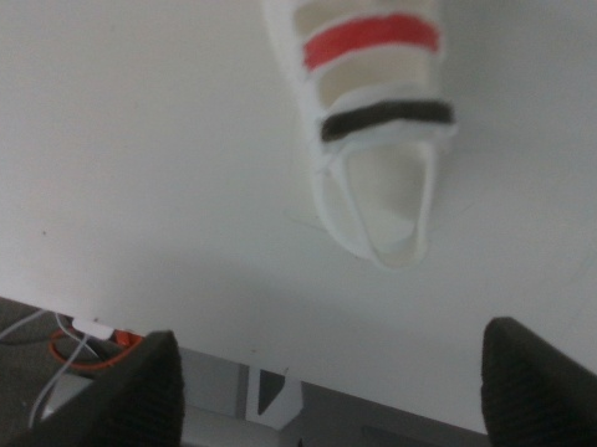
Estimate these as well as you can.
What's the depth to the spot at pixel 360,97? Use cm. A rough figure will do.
approx. 15 centimetres
